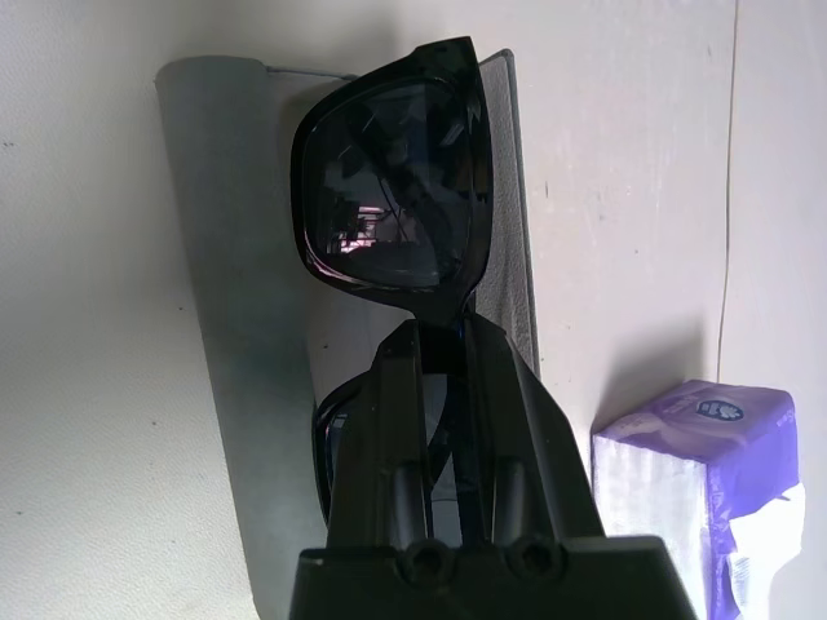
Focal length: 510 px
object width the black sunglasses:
4.8cm
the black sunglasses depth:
12.0cm
